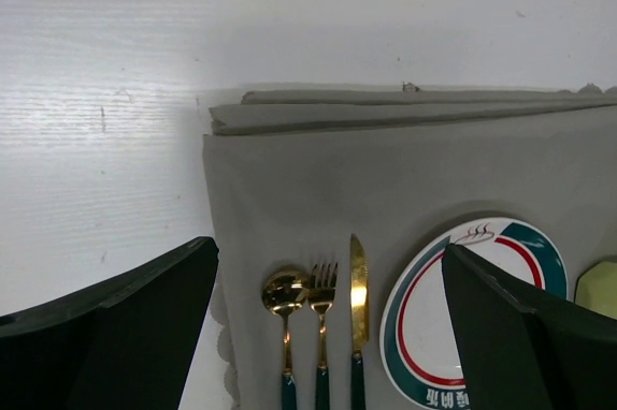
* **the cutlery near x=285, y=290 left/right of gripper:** left
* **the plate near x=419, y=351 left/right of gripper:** right
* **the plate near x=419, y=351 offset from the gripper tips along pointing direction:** 6.3 cm
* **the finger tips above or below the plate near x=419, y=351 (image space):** above
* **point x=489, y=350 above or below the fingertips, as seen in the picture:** below
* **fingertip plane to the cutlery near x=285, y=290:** 7.5 cm
